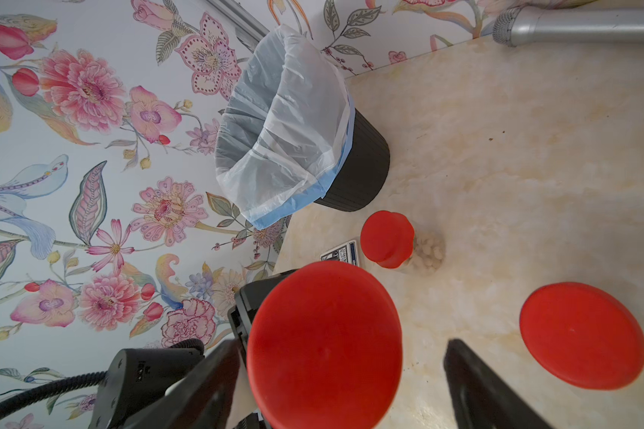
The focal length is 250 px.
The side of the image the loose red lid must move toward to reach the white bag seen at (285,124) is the left.
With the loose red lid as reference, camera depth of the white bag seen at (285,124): farther.
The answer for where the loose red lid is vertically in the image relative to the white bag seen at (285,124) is down.
